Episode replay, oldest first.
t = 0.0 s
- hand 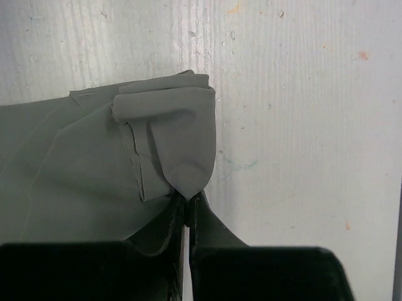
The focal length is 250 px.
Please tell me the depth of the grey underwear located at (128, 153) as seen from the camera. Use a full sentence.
From where the picture was taken, the grey underwear located at (128, 153) is about 13.5 centimeters away.
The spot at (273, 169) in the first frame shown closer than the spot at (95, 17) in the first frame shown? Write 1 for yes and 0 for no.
0
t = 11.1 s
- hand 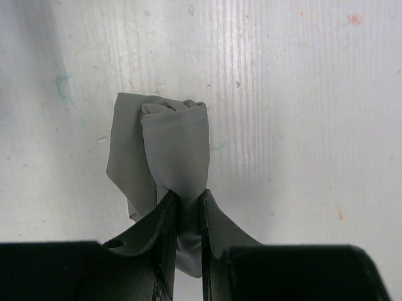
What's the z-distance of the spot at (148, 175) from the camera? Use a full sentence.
The camera is separated from the spot at (148, 175) by 13.9 centimeters.
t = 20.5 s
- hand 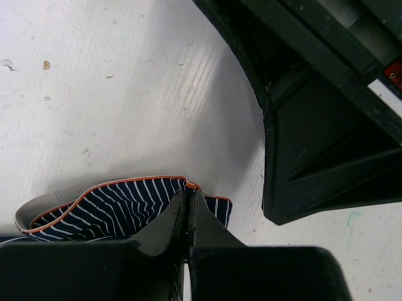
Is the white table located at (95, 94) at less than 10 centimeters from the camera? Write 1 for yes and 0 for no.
0
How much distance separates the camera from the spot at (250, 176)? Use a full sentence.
Looking through the camera, the spot at (250, 176) is about 19.0 centimeters away.
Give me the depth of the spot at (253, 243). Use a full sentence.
The spot at (253, 243) has a depth from the camera of 19.6 centimeters.
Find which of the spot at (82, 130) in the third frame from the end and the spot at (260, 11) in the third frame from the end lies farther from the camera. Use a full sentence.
Out of the spot at (82, 130) in the third frame from the end and the spot at (260, 11) in the third frame from the end, the one further from the camera is the spot at (260, 11) in the third frame from the end.
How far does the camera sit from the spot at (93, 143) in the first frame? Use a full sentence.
The spot at (93, 143) in the first frame appears at a camera distance of 12.9 centimeters.
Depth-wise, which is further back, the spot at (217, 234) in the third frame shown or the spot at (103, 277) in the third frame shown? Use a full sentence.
Of the spot at (217, 234) in the third frame shown and the spot at (103, 277) in the third frame shown, the more distant from the viewpoint is the spot at (217, 234) in the third frame shown.
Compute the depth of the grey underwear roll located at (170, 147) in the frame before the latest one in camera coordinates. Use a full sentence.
The distance between the camera and the grey underwear roll located at (170, 147) in the frame before the latest one comes out to 12.9 centimeters.
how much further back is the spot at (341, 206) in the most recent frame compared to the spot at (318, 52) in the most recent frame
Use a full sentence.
Subtracting the depth of the spot at (318, 52) in the most recent frame from that of the spot at (341, 206) in the most recent frame gives 4.4 centimeters.
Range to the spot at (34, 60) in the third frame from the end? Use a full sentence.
The picture puts the spot at (34, 60) in the third frame from the end at a depth of 11.9 centimeters.
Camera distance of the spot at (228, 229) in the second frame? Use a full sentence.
Relative to the camera, the spot at (228, 229) in the second frame sits at a depth of 8.7 centimeters.
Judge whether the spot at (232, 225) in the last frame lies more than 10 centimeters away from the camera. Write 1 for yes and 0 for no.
1
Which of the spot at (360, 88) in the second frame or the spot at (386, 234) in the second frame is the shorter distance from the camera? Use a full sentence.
Comparing the spot at (360, 88) in the second frame and the spot at (386, 234) in the second frame, the smaller distance from the camera belongs to the spot at (360, 88) in the second frame.
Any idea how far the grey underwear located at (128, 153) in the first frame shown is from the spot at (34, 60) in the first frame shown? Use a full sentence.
The vector from the grey underwear located at (128, 153) in the first frame shown to the spot at (34, 60) in the first frame shown has a length of 6.5 centimeters.
